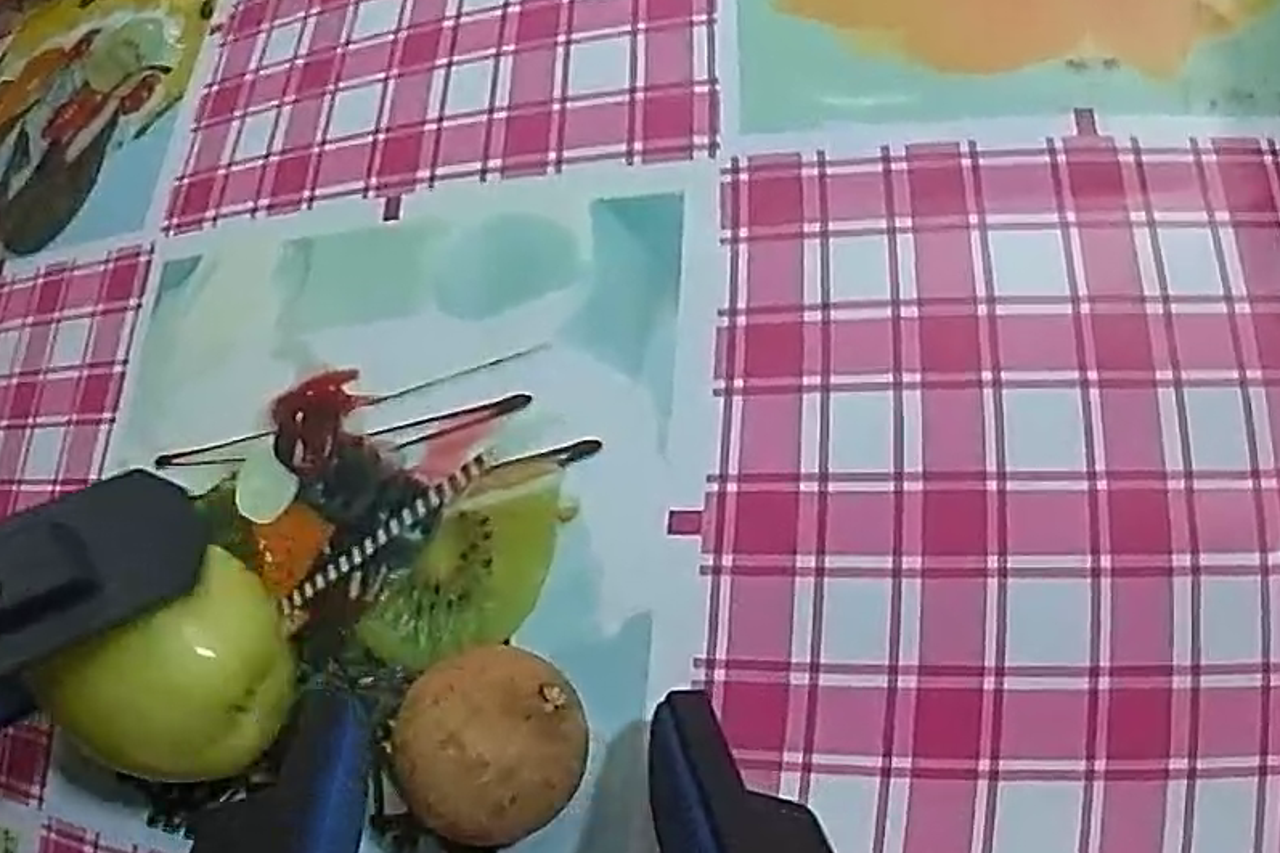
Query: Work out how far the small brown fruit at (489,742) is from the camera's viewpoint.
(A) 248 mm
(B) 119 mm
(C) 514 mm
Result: B
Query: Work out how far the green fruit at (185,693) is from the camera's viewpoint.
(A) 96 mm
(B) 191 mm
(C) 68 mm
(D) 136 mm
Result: D
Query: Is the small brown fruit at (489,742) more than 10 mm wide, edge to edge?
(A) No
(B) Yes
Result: B
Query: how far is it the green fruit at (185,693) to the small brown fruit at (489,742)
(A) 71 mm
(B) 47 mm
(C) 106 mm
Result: B
